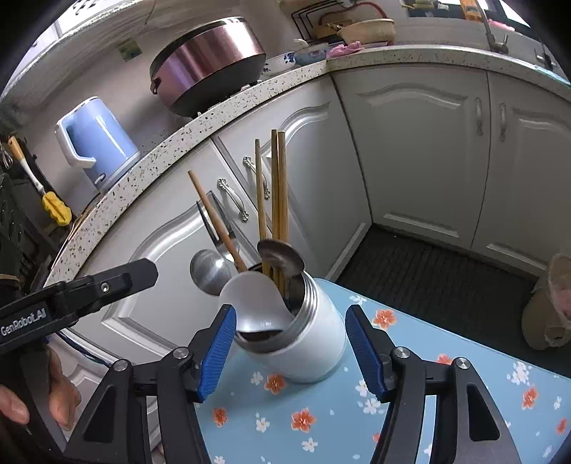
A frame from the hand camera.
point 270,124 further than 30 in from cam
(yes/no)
No.

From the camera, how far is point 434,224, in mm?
700 mm.

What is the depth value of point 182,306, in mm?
398 mm.

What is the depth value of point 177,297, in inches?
15.2 in.

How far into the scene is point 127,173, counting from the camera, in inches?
9.6 in.

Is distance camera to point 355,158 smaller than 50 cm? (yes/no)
No.

